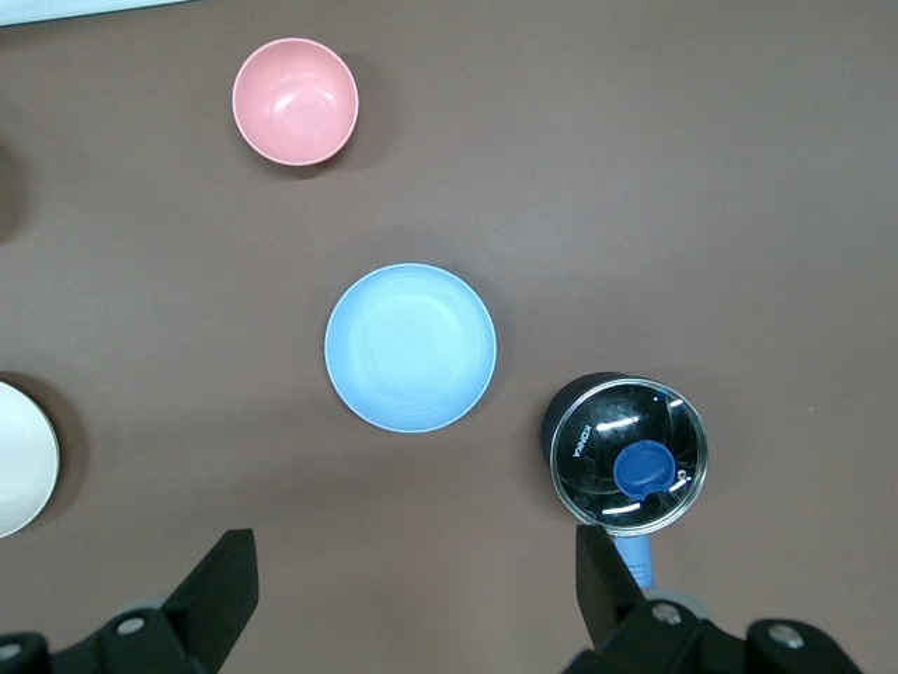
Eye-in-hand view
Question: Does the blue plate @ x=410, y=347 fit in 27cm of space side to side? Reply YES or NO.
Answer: YES

